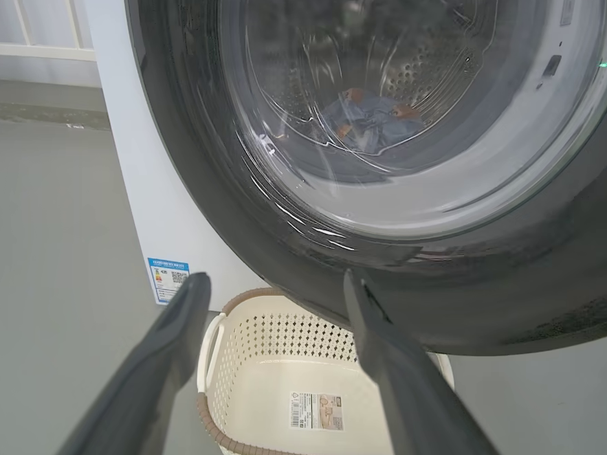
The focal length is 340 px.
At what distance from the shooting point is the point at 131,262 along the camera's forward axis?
0.625 m

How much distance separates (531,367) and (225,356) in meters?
0.489

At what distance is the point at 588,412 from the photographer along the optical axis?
19.71 inches

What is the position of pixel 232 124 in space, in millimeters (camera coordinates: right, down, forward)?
(-73, -105, 336)

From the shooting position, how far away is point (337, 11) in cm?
31.7

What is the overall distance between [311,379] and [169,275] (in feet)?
0.873

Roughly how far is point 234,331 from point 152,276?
159mm

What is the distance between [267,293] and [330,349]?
0.144 meters

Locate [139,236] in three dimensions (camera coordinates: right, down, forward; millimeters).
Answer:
(-227, 13, 450)

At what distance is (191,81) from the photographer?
11.90 inches

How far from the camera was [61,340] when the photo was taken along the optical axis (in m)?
0.493

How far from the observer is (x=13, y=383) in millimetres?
436

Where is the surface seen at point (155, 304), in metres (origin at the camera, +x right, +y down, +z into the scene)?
(-0.256, 0.134, 0.564)

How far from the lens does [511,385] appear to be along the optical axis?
522 millimetres

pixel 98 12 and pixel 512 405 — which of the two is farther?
pixel 512 405

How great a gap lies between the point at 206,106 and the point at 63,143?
0.847m

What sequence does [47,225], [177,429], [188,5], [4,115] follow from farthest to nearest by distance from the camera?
[4,115] → [47,225] → [177,429] → [188,5]

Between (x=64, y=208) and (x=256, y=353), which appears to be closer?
(x=256, y=353)

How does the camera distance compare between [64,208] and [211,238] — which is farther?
[64,208]

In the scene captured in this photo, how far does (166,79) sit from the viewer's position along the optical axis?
29.7 centimetres

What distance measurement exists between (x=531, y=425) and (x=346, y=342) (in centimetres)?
27.9

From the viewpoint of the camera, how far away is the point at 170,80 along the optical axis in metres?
0.298

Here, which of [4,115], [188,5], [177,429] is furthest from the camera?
[4,115]
